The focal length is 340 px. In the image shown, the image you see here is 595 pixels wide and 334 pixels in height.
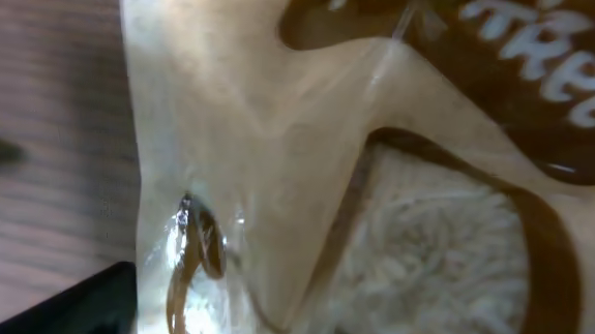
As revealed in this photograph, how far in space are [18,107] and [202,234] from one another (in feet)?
0.190

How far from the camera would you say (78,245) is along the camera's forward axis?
0.098 m

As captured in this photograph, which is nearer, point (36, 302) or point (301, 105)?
point (301, 105)

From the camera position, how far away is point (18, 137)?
0.088 m

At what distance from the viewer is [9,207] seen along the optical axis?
9.4cm

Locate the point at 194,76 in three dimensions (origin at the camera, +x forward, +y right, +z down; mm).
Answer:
(80, -25, -22)

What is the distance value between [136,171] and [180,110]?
0.023 meters

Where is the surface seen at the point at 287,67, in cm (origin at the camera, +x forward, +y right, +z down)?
(7.9, -0.2, -2.3)

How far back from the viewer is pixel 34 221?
0.096m

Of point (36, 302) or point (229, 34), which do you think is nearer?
point (229, 34)

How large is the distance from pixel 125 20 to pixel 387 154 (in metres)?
0.069

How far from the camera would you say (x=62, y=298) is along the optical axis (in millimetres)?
73

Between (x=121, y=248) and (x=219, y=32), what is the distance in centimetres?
6.7

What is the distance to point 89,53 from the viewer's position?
0.081 meters

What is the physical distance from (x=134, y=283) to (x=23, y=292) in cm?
3.9

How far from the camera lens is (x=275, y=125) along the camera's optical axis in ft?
0.266

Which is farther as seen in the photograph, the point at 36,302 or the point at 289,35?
the point at 36,302

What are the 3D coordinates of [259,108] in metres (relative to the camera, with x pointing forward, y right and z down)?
(0.081, -0.009, -0.014)

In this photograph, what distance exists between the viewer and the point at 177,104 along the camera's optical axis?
8.2 cm

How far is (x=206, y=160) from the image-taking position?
85mm

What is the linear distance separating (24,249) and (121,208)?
35 mm
